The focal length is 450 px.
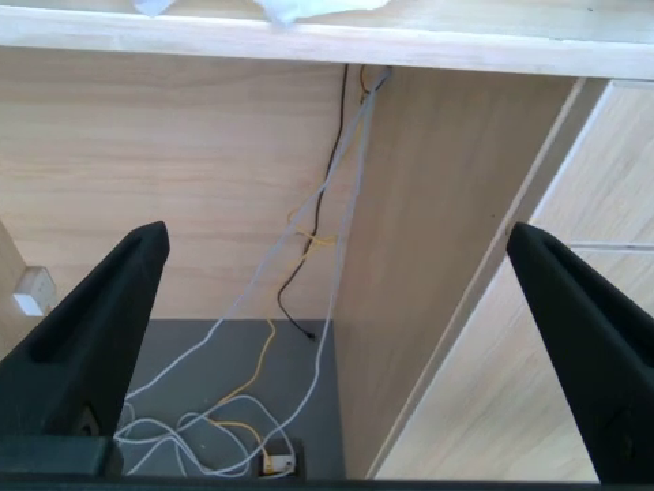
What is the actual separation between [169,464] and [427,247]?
2.489 feet

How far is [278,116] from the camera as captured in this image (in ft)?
2.472

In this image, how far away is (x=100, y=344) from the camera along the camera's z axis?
8.5 centimetres

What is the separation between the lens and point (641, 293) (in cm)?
43.9

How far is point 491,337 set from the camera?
431 mm

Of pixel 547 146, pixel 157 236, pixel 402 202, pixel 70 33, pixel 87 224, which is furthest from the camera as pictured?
pixel 87 224

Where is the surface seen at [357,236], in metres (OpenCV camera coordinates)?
(0.055, -0.014, 0.859)

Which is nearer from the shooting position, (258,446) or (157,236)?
(157,236)

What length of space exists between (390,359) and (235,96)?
18.68 inches

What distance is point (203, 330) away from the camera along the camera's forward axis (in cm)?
111.3

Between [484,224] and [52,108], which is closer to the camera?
[484,224]

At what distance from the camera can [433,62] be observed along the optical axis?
9.48 inches

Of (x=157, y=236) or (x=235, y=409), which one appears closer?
(x=157, y=236)

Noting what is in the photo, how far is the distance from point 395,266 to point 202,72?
420 millimetres

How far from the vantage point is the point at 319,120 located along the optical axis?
759 mm

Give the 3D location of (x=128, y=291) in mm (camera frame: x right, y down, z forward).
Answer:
(-45, 10, 99)

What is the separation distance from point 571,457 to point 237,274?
713mm

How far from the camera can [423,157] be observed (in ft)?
1.718

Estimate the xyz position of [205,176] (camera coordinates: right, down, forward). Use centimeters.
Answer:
(-22.9, -12.6, 83.4)

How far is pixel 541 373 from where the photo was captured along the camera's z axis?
48.7 cm

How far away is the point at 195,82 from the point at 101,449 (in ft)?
2.381

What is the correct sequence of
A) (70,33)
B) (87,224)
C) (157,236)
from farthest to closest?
(87,224) → (70,33) → (157,236)

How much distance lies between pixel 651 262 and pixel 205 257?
801 mm
